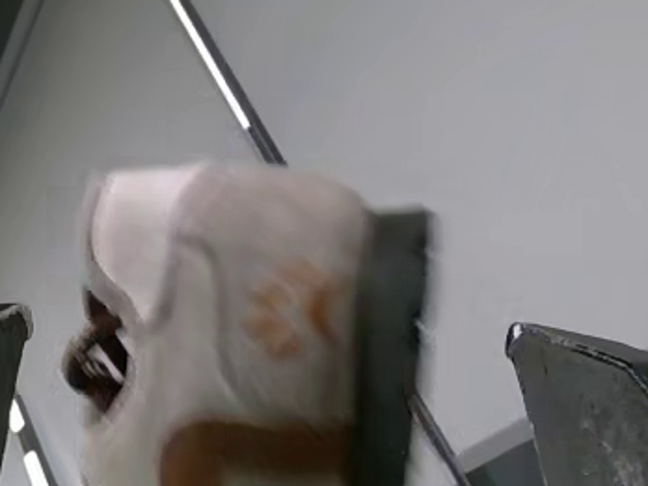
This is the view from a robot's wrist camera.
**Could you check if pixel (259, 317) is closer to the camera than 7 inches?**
yes

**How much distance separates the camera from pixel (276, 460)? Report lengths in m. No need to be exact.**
approximately 0.10 meters

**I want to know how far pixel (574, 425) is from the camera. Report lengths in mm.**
approximately 91 millimeters

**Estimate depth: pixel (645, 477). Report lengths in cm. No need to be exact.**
approximately 8 centimeters

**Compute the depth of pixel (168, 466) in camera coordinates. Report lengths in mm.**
approximately 103 millimeters

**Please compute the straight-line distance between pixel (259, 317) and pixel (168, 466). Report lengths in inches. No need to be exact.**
approximately 1 inch

